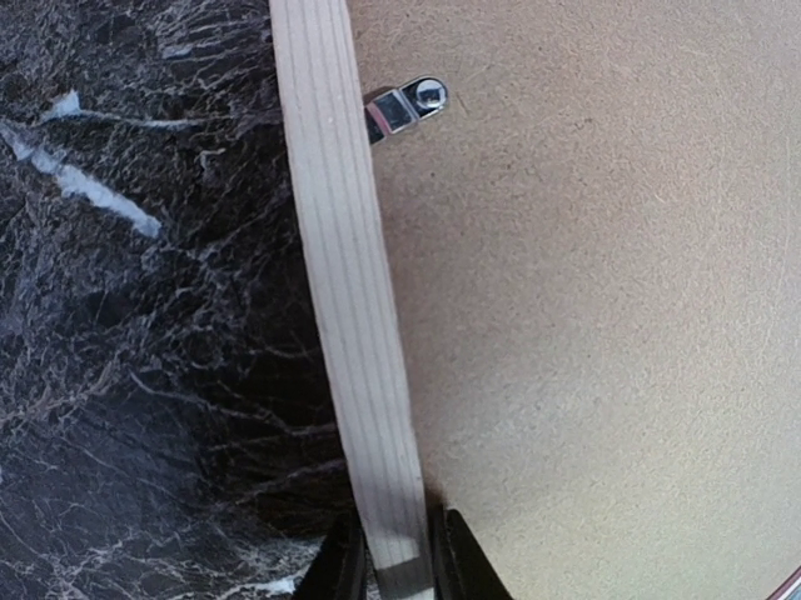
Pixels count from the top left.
To point directly at the small metal clip at (x=402, y=106), which way does the arm need to shift in the wrist camera view, upward or downward? -> up
How far is it, along the gripper's heading, from the fingertips to the small metal clip at (x=402, y=106)? Give it in cm. -> roughly 3.4 cm
